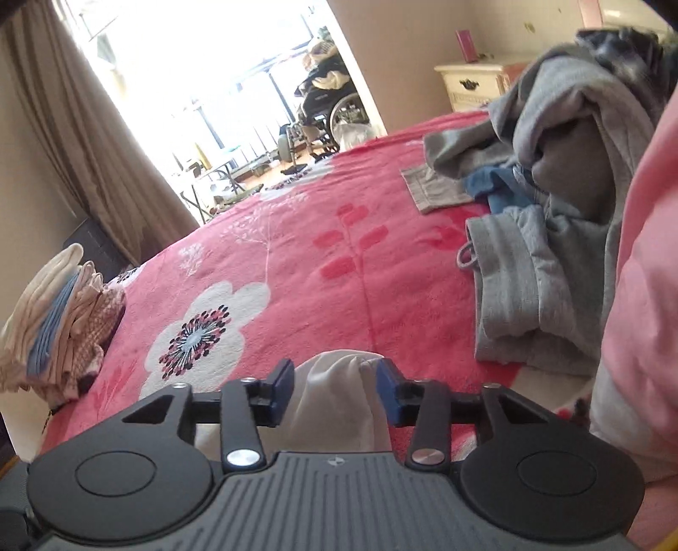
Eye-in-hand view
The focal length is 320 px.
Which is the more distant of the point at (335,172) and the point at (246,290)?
the point at (335,172)
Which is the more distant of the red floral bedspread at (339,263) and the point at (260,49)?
the point at (260,49)
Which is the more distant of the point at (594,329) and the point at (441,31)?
the point at (441,31)
